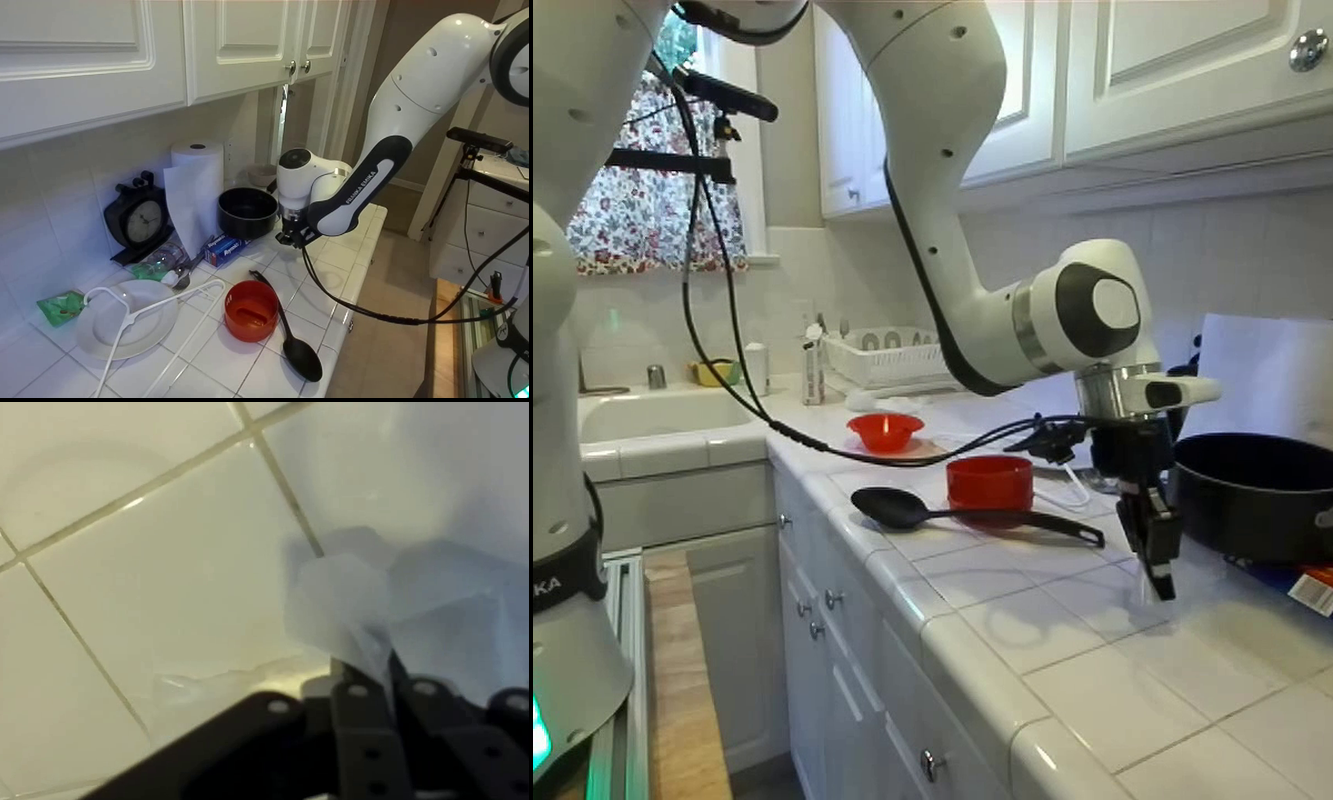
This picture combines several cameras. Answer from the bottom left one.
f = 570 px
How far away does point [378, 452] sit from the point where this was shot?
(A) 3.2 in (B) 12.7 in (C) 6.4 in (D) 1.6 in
(C) 6.4 in
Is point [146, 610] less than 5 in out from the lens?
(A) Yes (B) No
(B) No
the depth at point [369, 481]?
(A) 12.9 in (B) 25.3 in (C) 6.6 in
(C) 6.6 in
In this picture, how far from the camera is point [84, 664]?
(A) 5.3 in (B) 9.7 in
(B) 9.7 in
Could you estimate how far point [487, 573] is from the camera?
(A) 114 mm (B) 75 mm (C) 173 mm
(C) 173 mm
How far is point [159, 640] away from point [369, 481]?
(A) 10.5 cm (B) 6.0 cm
(A) 10.5 cm
